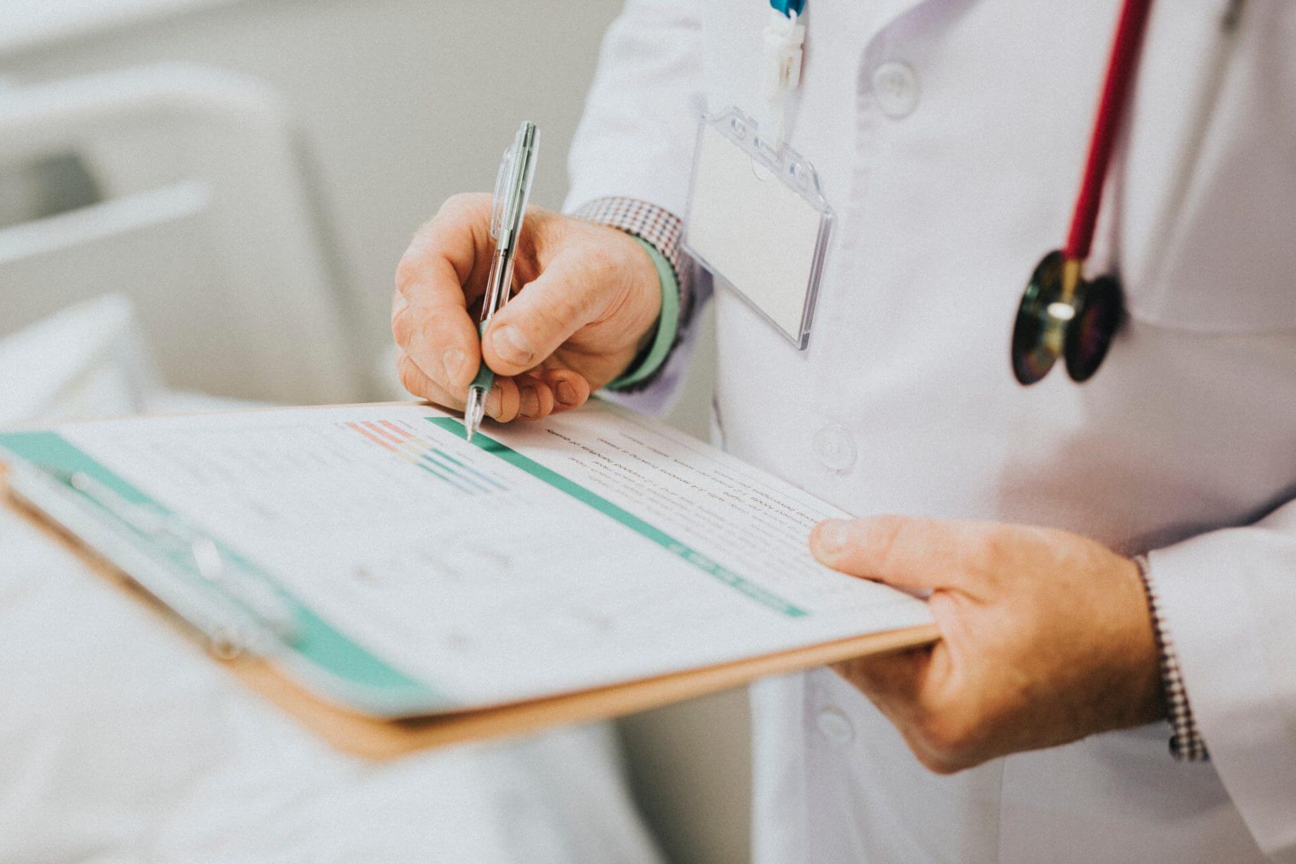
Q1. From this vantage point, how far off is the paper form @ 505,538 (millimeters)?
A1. 411 mm

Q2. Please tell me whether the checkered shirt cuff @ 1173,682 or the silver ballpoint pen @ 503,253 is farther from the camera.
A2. the silver ballpoint pen

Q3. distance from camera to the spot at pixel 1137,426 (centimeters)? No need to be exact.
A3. 44 cm

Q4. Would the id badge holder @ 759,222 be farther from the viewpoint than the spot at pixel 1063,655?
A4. yes

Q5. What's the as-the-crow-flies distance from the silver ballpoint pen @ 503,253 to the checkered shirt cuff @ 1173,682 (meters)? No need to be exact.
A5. 0.30 m

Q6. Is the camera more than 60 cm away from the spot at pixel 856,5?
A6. no

